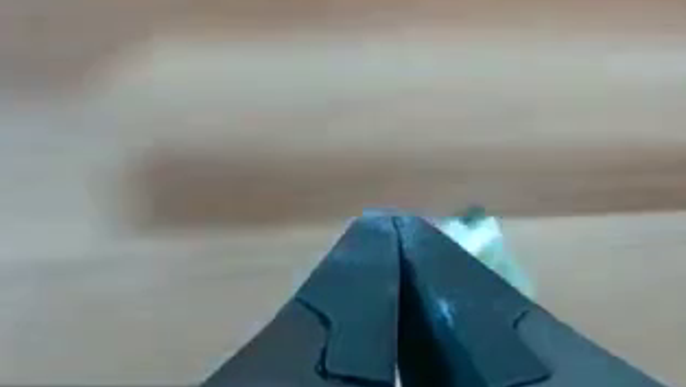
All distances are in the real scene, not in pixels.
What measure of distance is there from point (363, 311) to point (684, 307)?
0.387ft

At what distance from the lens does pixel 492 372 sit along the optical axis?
0.063 meters

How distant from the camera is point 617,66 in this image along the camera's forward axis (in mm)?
159

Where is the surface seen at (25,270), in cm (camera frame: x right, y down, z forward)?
(-6.2, 1.5, 13.9)

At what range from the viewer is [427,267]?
0.281ft

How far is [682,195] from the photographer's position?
0.163 m

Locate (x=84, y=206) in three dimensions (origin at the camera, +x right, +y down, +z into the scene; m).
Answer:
(-0.051, 0.002, 0.140)

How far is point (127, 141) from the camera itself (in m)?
0.141

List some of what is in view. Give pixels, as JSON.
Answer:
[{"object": "sachet", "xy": [470, 237]}]

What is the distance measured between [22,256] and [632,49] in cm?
13.8

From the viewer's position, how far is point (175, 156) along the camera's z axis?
0.143m

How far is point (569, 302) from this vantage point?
0.159 metres

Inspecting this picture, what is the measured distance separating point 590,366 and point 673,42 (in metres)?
0.122

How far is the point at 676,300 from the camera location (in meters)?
0.164
